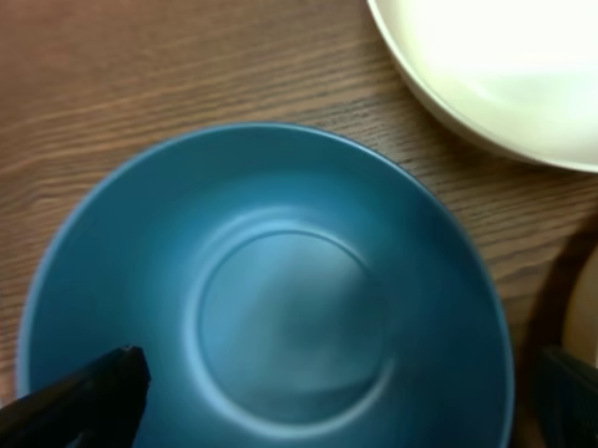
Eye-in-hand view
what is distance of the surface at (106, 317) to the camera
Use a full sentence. Relative to the camera, the surface at (106, 317) sits at a depth of 17.5 centimetres.
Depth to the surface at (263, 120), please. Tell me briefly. The depth of the surface at (263, 120) is 20.2 centimetres.
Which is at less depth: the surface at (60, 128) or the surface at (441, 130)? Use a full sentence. Comparing the surface at (60, 128) with the surface at (441, 130), the nearer to the camera is the surface at (441, 130).
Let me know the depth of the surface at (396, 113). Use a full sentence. The distance between the lens and the surface at (396, 113) is 19.0 centimetres.
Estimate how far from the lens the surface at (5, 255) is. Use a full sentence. The distance from the camera to the surface at (5, 255) is 22.7 centimetres.
